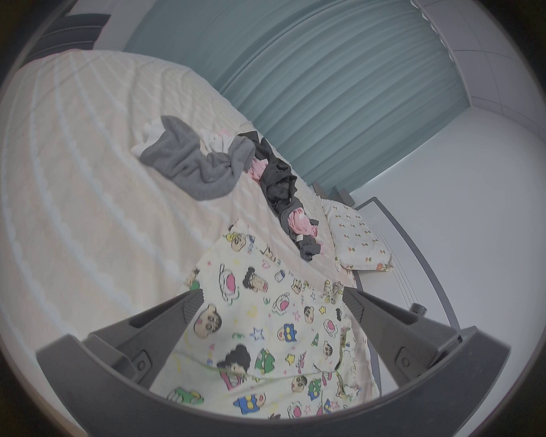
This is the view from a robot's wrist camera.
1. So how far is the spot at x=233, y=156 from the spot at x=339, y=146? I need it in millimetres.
I'd say 1305 millimetres.
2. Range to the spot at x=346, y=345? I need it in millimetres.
Looks like 342 millimetres.
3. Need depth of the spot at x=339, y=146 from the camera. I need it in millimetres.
1287 millimetres.
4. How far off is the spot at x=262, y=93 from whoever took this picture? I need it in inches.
Estimated at 41.3 inches.
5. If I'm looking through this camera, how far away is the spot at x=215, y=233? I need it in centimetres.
Roughly 26.8 centimetres.
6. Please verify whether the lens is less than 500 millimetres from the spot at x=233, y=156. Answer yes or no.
yes
